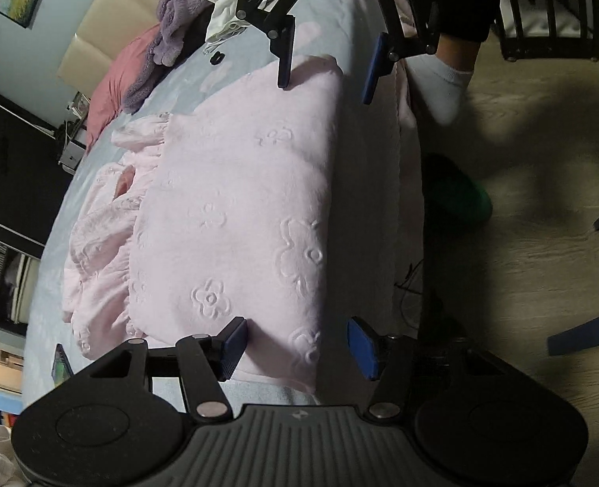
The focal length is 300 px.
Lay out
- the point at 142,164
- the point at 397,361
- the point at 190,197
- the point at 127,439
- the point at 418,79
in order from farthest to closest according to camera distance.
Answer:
1. the point at 418,79
2. the point at 142,164
3. the point at 190,197
4. the point at 397,361
5. the point at 127,439

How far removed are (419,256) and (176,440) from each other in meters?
0.271

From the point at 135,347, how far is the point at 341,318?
0.400ft

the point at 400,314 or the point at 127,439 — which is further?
the point at 400,314

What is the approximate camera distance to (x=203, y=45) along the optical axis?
0.567 m

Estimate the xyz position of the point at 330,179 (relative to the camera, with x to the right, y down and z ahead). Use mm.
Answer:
(18, -39, 173)

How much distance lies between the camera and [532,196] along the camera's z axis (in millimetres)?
493

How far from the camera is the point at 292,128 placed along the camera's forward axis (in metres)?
0.189

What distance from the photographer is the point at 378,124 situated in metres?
0.252

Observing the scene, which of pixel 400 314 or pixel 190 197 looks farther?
pixel 400 314

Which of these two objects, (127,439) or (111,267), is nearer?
(127,439)

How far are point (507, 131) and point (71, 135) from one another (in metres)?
2.413

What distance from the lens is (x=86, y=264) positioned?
0.224 metres

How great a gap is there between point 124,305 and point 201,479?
0.223 meters

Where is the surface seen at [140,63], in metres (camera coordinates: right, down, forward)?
(-0.648, -0.741, 0.902)

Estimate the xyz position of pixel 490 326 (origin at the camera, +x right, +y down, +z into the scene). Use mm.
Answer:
(374, 158, 469)

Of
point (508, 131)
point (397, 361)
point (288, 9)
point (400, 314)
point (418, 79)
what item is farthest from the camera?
point (508, 131)

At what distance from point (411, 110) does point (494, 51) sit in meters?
0.763

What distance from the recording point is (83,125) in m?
1.506

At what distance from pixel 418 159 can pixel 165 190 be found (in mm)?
271

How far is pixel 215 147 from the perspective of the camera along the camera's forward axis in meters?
0.223

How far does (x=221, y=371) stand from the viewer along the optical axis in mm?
96

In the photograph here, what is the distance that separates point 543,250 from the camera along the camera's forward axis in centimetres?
44.9
